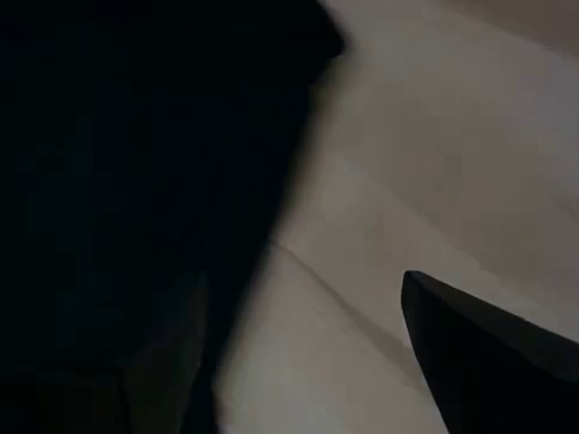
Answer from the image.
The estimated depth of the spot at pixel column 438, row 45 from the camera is 15.3 cm.
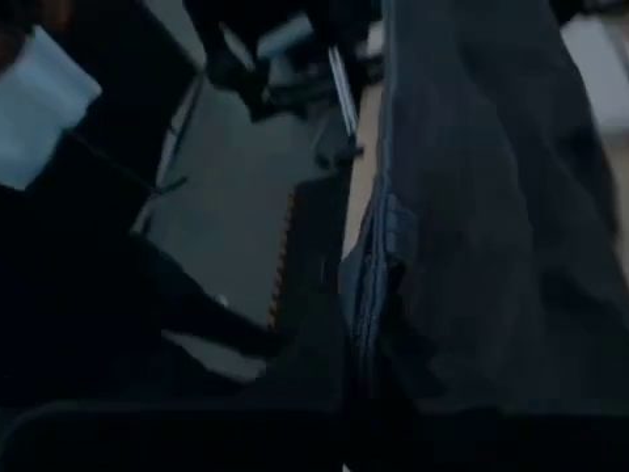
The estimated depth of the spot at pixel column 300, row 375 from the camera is 6.5 cm.
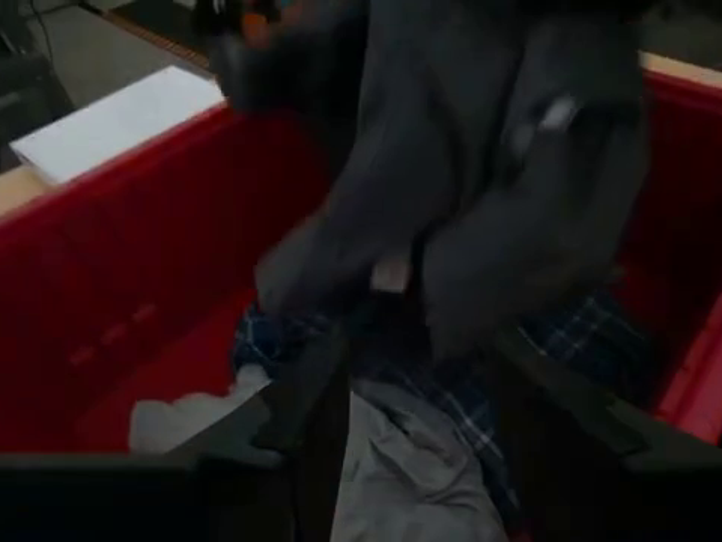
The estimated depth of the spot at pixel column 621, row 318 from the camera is 42.4 cm.
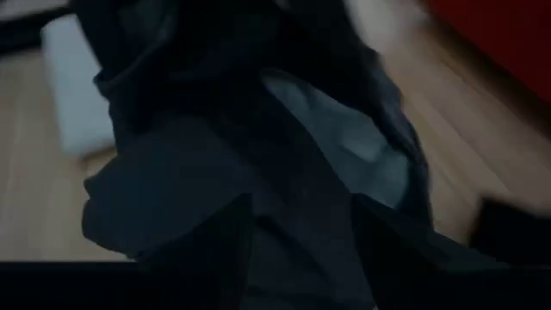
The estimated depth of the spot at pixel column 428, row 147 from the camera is 33.4 cm.
